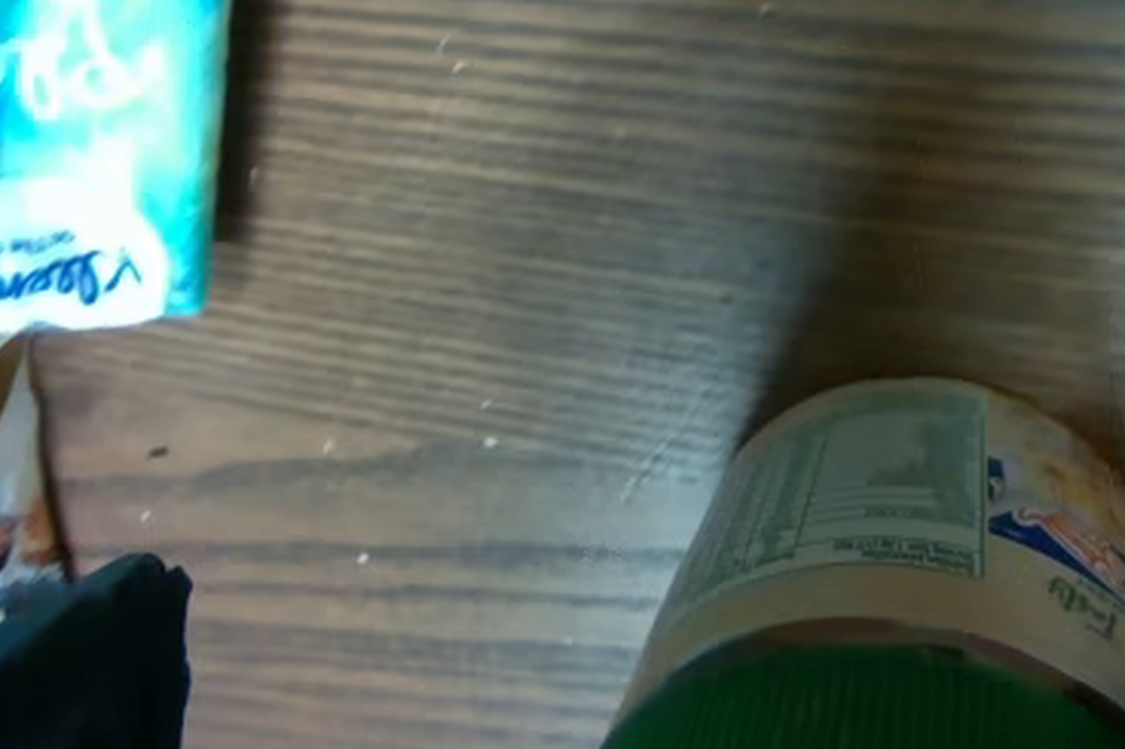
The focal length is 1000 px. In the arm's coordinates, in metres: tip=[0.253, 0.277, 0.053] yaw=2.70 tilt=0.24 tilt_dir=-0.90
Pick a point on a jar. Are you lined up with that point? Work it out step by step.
Jar: pixel (918, 545)
Going straight down, the gripper lands at: (715, 588)
Gap right in the picture ≈ 0.020 m
Gap up in the picture ≈ 0.000 m
Picture right, in the arm's axes = (cos(yaw), sin(yaw)) = (cos(2.70), sin(2.70)) = (-0.904, 0.427)
Picture up, in the arm's axes = (-sin(yaw), cos(yaw)) = (-0.427, -0.904)
Move = gap right × picture right + gap up × picture up = 0.020 × (-0.904, 0.427) + 0.000 × (-0.427, -0.904) = (-0.018, 0.009) m
Goal = tip + move = (0.253, 0.277) + (-0.018, 0.009) = (0.235, 0.286) m
Length of the move = √((-0.018)² + 0.009²) = 0.02012 m
Lined up (within 0.02 m)? 0.02012 ≥ 0.02, so no
